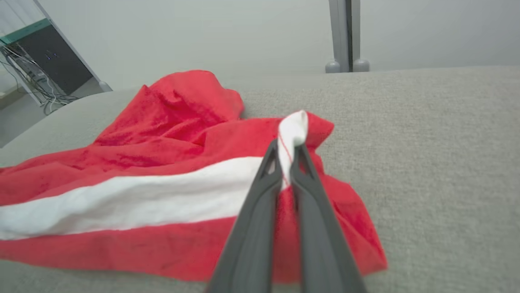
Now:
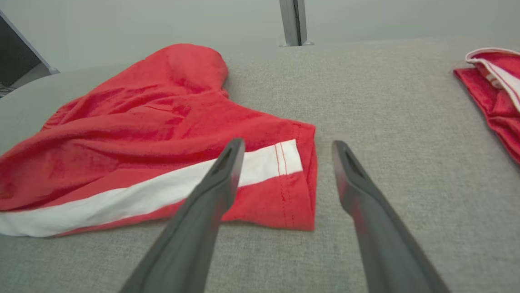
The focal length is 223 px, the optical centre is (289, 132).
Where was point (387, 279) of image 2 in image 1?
on the gripper
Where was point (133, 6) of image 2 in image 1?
[177, 23]
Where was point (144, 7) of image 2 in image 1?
[187, 24]
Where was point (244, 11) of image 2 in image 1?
[289, 26]
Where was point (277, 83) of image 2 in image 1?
[341, 132]
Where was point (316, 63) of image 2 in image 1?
[393, 100]
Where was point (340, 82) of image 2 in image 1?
[439, 137]
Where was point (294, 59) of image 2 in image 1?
[359, 92]
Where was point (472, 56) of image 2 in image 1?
out of view
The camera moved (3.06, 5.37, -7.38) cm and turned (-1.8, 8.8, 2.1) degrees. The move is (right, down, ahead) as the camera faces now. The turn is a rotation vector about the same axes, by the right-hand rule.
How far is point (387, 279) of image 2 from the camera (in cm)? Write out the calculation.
Match in image 1: it moves with the camera, so can't triangulate
Estimated depth ≈ 5.5 cm
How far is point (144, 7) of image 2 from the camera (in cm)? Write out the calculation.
Match in image 1: (187, 24)
Lens distortion: small
Without the rotation = (187, 24) rotated by (1.8, -8.8, -2.1) degrees = (135, 10)
Parallax in x = 135 − 144 = -9 px, too small to triangulate
Estimated depth ≈ 64.5 cm
